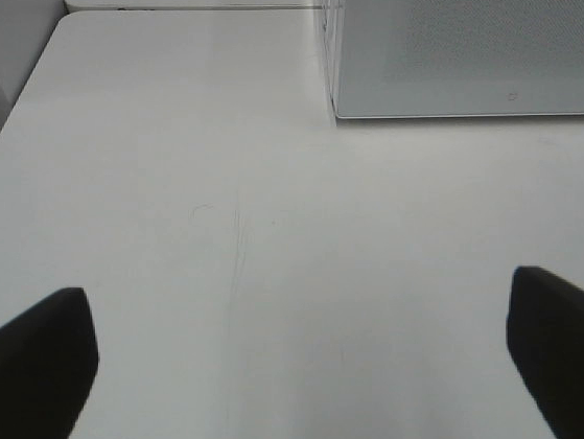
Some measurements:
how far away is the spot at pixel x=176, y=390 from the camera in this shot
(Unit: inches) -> 14.4
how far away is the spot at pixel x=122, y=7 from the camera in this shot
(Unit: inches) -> 27.6
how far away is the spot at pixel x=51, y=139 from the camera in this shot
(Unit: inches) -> 20.9
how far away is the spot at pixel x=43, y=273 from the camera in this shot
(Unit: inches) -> 16.9
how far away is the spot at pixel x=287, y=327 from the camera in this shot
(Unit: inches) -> 15.6
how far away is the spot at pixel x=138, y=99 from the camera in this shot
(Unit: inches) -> 22.6
